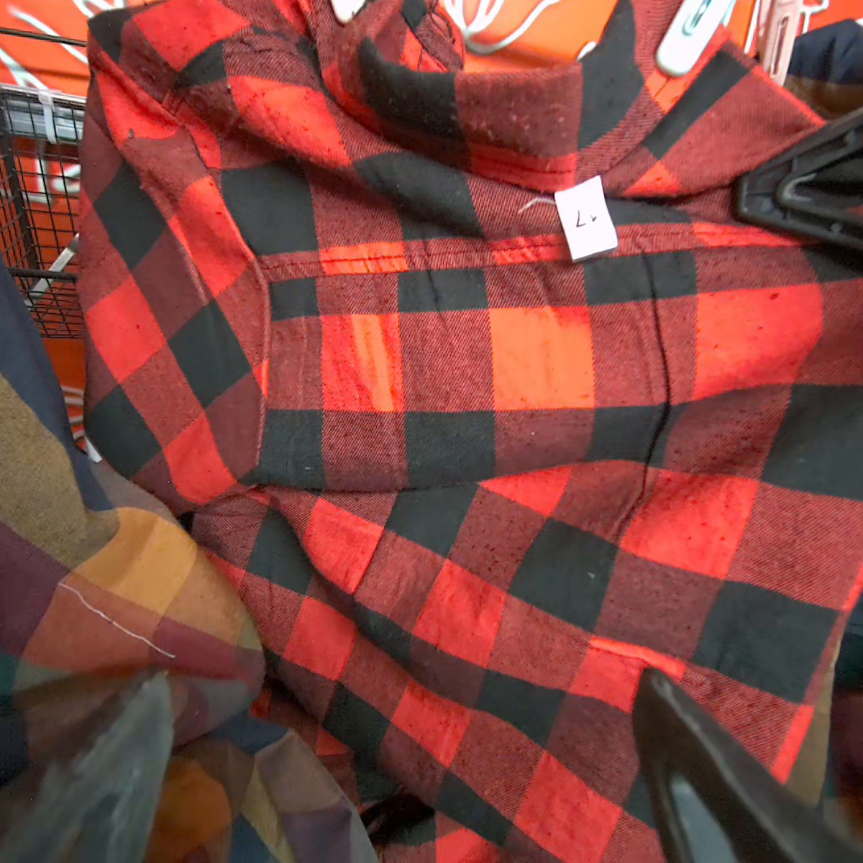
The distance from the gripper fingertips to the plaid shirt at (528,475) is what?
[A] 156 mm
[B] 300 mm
A

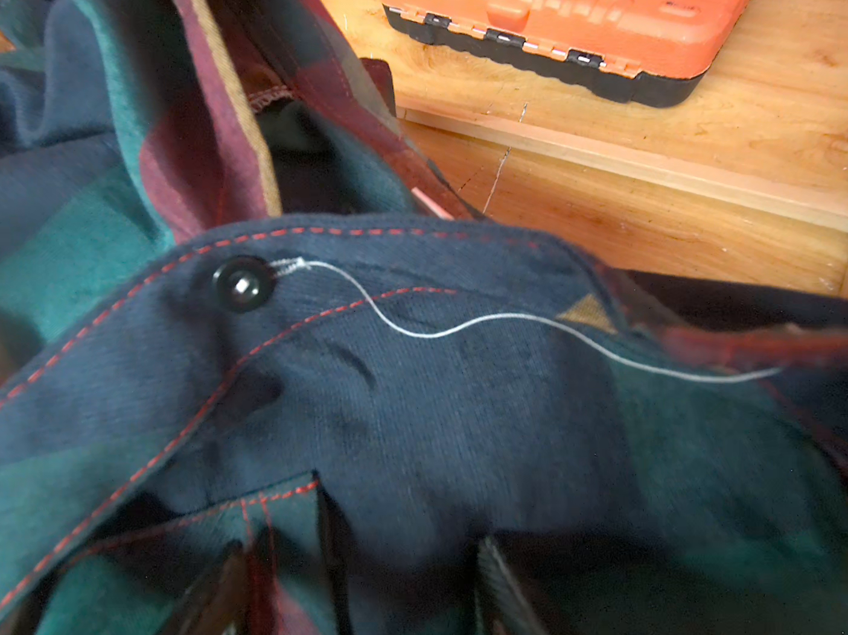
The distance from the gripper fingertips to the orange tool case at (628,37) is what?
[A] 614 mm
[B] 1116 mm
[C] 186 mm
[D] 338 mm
D

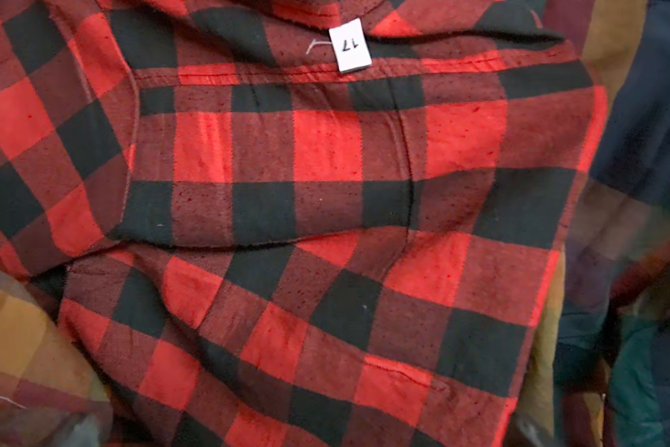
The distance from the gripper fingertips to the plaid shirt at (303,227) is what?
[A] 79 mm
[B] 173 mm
B

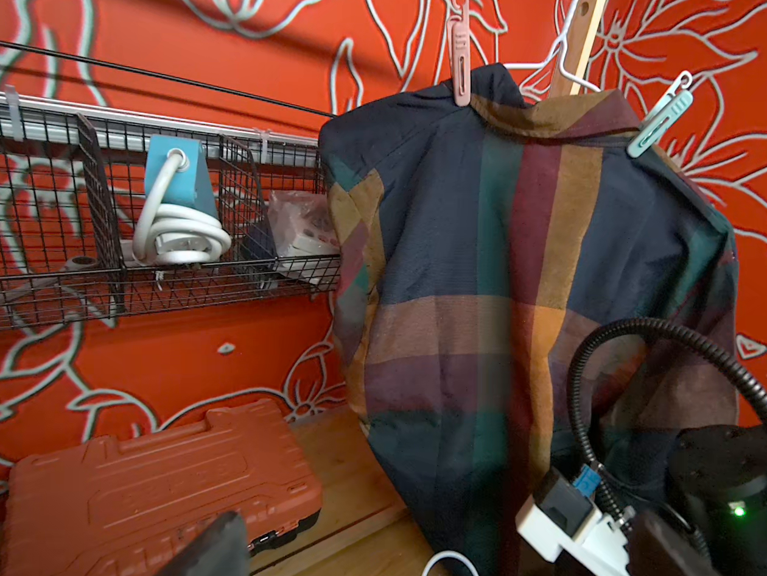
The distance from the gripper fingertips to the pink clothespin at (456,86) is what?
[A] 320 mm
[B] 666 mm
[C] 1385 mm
A

